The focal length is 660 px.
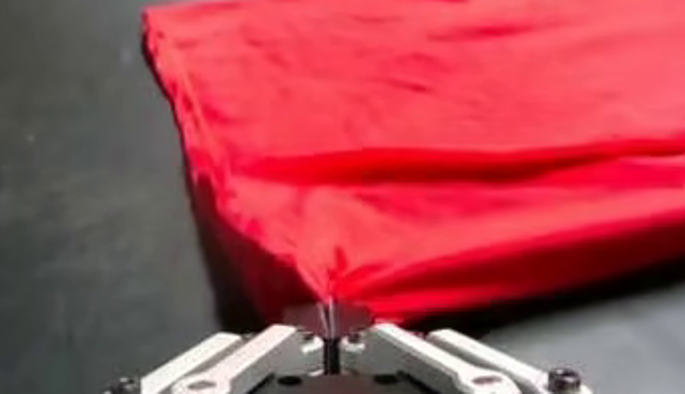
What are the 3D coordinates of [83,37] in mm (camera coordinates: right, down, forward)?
(-175, -108, 428)

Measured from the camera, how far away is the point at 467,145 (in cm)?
31.7

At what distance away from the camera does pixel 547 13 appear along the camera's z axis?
0.422 metres

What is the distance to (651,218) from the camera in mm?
273

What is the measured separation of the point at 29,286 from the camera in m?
0.275

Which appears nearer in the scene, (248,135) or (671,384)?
(671,384)

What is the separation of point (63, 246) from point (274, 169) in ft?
0.333

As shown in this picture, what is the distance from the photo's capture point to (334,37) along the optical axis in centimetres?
40.2

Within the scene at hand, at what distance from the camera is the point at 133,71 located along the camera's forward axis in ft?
1.301

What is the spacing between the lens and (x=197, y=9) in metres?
0.431

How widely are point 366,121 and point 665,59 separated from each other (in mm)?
184

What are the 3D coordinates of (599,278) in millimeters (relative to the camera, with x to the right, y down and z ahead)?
(104, 33, 278)

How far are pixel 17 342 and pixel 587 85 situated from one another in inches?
12.08

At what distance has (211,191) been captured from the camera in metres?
0.285

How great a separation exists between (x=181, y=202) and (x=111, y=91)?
11.3 cm

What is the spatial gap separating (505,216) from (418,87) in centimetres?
10.9

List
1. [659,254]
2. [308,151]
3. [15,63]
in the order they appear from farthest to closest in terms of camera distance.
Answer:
[15,63], [308,151], [659,254]

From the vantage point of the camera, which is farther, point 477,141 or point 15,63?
point 15,63

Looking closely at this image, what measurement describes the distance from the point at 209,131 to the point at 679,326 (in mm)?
222

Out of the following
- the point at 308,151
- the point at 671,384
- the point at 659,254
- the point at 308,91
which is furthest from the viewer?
the point at 308,91

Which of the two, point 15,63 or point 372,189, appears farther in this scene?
point 15,63

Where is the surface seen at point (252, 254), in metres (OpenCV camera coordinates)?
(-0.037, 0.023, 0.267)

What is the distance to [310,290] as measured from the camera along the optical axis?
0.255 meters
